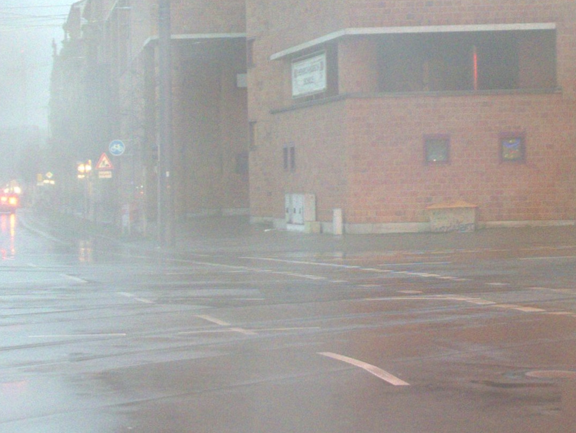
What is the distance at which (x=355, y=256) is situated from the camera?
5930 centimetres

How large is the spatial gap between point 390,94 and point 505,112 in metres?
3.73

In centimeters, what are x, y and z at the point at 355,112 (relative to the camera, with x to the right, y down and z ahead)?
(219, -336, 5971)

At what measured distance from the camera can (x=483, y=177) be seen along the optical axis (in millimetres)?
58739

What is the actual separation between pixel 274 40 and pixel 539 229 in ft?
63.5

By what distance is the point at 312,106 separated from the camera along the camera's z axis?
6635 cm

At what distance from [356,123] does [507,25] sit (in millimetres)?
5807

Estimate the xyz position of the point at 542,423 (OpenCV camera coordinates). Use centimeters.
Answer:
(812, 653, 5868)

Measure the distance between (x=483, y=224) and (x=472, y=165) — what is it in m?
2.34

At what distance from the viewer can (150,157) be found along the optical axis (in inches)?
2825

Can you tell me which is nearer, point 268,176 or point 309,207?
point 309,207

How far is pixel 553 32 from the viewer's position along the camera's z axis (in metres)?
60.0

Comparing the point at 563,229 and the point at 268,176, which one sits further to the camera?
the point at 268,176

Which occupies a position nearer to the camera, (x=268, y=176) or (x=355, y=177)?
(x=355, y=177)

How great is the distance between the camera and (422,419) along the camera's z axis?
58982 millimetres

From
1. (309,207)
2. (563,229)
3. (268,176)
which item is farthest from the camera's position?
(268,176)

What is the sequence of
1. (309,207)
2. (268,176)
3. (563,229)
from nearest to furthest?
1. (563,229)
2. (309,207)
3. (268,176)

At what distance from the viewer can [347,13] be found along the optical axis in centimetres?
6100

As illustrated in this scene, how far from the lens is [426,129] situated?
58902 millimetres

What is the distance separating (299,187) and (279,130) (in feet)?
19.2

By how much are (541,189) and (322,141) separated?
957 centimetres

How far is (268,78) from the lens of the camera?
7500 centimetres

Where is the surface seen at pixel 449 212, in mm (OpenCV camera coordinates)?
(5049, -130, 57458)
